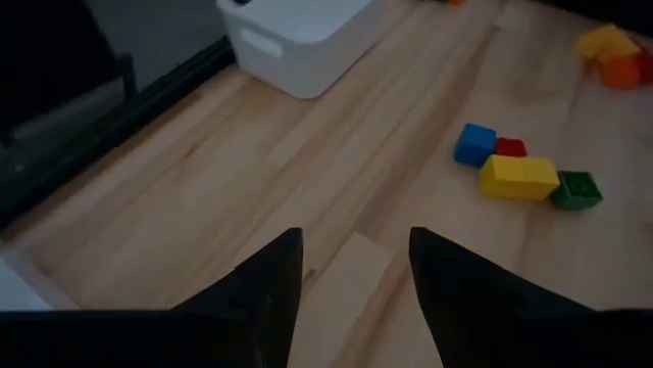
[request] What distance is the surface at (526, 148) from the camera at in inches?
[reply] 14.5 inches
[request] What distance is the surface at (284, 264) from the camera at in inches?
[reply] 3.1 inches
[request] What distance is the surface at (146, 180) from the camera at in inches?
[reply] 12.7 inches
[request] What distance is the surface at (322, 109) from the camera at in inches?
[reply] 15.2 inches
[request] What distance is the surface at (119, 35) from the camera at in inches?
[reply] 72.4 inches
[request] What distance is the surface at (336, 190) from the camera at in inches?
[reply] 12.8 inches
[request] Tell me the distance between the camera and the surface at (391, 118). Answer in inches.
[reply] 15.1 inches
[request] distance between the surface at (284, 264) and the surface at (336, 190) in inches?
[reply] 9.7 inches
